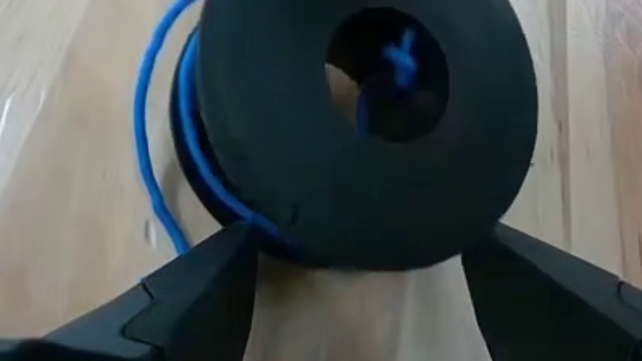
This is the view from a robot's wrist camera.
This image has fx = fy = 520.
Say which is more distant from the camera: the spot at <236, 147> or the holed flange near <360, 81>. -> The holed flange near <360, 81>.
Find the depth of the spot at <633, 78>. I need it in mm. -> 163 millimeters.
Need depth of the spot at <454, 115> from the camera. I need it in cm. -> 9.0 centimeters.
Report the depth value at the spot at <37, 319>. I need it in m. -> 0.099 meters.
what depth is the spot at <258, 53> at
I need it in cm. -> 8.1 centimeters.
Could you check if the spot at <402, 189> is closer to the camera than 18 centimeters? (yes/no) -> Yes.
